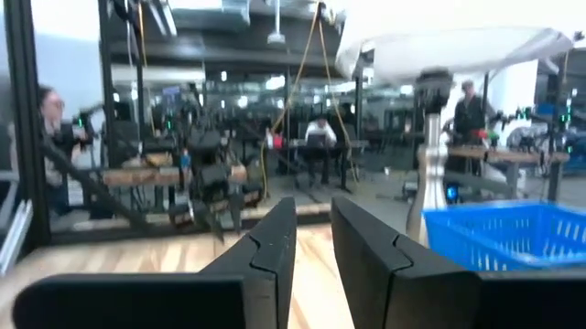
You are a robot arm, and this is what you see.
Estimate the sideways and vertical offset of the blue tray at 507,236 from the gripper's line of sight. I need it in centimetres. right by 21.4 and down by 12.4
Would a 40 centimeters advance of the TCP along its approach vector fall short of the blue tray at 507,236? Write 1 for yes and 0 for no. 0
